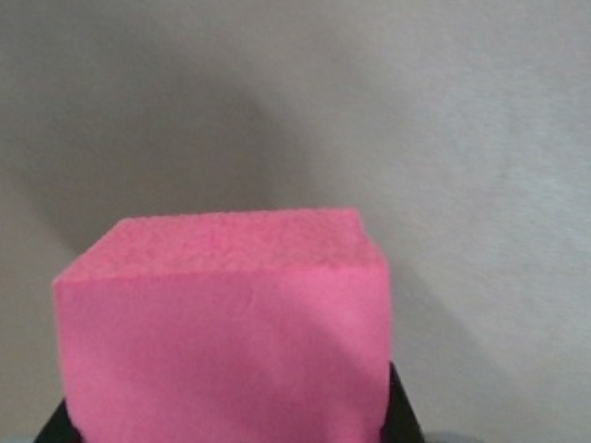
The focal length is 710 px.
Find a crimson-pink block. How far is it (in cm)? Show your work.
Pixel: (224, 337)
Edges: (64, 388), (386, 388)
Span in the image = 386 - 64 = 322 px
Real span ≈ 5.5 cm
Depth = focal length * real span / span in the image = 710 * 5.5 / 322 = 12.1 cm
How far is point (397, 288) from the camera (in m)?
0.239
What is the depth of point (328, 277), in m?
0.118
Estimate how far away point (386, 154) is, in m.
0.235
